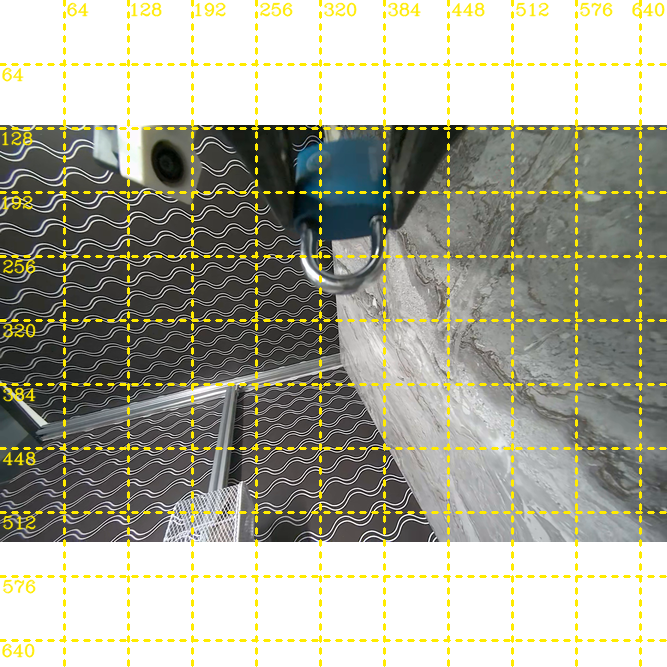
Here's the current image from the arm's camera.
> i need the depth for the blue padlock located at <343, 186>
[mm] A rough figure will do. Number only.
82
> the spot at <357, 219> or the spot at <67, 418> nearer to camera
spot at <357, 219>
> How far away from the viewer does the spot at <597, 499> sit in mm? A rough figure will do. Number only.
157
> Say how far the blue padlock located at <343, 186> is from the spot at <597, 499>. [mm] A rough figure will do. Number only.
241
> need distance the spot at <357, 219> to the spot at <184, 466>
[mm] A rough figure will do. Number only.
727
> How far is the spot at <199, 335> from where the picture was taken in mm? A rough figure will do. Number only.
718
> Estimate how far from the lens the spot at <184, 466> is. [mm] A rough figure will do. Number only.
594
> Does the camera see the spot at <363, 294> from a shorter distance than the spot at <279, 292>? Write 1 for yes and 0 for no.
1
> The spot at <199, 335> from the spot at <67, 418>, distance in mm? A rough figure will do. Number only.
461
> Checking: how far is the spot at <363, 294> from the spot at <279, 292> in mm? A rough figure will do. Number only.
332
